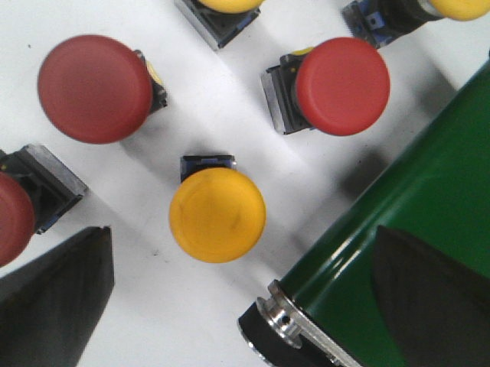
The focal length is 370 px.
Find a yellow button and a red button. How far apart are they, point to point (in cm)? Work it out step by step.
Yellow button: at (217, 215), depth ≈ 14.7 cm
Red button: at (94, 84), depth ≈ 13.2 cm
Gap across the image ≈ 6.4 cm
Depth gap = 14.7 - 13.2 = 1.5 cm
Distance = √(gap across the image² + depth gap²) = √(6.4² + 1.5²) = 6.6 cm
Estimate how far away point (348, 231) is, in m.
0.168
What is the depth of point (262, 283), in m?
0.233
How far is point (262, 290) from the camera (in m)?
0.234
